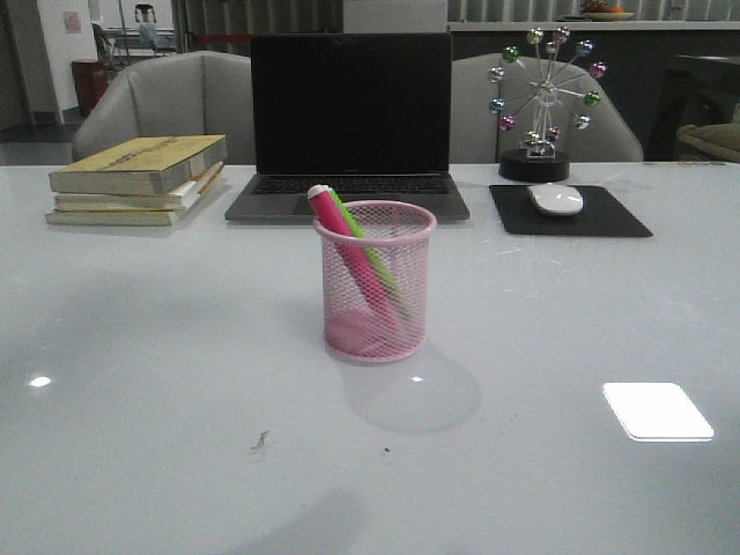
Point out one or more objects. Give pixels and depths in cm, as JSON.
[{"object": "white computer mouse", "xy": [555, 199], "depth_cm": 70.5}, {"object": "top yellow book", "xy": [152, 170], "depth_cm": 68.0}, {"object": "dark grey laptop", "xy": [369, 116], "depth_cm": 86.6}, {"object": "olive cushion at right", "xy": [722, 139], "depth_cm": 155.7}, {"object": "ferris wheel desk toy", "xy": [537, 158], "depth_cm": 87.8}]
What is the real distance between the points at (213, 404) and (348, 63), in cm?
62.6
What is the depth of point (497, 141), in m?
1.137
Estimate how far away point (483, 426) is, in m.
0.360
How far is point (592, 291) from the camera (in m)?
0.534
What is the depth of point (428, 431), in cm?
35.6
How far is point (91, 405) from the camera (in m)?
0.379
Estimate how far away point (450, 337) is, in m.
0.459
